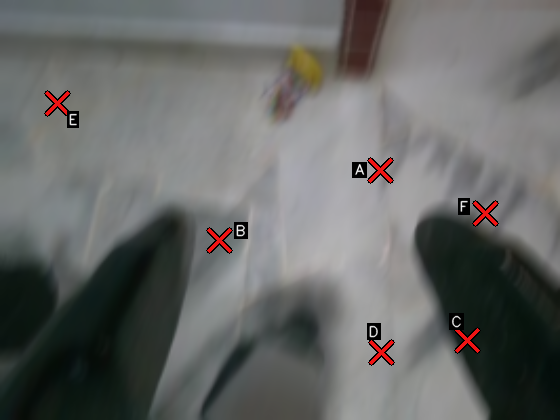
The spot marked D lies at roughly 61.6 cm from the camera.
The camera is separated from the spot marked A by 69.9 cm.
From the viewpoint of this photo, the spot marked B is 69.2 cm away.
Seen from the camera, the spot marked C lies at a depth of 7.7 cm.
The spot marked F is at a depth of 66.2 cm.
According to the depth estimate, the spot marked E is 83.4 cm from the camera.
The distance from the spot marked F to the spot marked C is 67.8 cm.
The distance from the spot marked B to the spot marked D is 35.7 cm.
